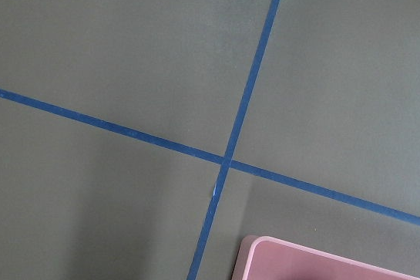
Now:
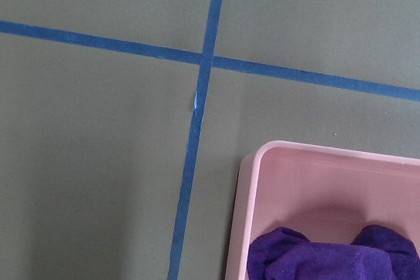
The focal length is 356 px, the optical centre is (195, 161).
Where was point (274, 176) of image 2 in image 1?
[266, 255]
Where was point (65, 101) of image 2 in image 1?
[121, 177]
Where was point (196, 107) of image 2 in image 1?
[214, 195]
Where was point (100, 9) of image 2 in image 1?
[156, 117]
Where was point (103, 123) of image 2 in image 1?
[145, 196]
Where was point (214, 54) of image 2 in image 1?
[232, 158]
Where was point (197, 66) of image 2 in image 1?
[219, 165]
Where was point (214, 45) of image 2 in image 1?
[233, 152]
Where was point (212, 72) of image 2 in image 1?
[229, 171]
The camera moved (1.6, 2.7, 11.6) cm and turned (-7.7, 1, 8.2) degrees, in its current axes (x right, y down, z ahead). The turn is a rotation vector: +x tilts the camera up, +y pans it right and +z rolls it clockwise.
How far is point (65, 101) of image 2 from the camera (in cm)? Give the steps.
Match in image 1: (121, 177)
Lens distortion: small
Corrected for the turn = (121, 177) rotated by (7.7, -1, -8.2) degrees = (114, 140)
Disparity in x = 114 - 65 = 49 px
Pixels from centre = 114 - 195 = -81 px
Depth = (focal length * move right - pixels from centre * move ahead) / disparity = (356 * 1.6 - (-81) * 11.6) / 49 = (569.6 - (-939.6)) / 49 = 1509.2 / 49 = 30.8 cm
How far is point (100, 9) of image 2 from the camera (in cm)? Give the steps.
Match in image 1: (156, 117)
Lens distortion: small
Corrected for the turn = (156, 117) rotated by (7.7, -1, -8.2) degrees = (139, 74)
Disparity in y = 74 - 9 = 65 px
Pixels from centre = 74 - 161 = -87 px
Depth = (focal length * move down - pixels from centre * move ahead) / disparity = (356 * 2.7 - (-87) * 11.6) / 65 = (961.2 - (-1009.2)) / 65 = 1970.4 / 65 = 30.3 cm
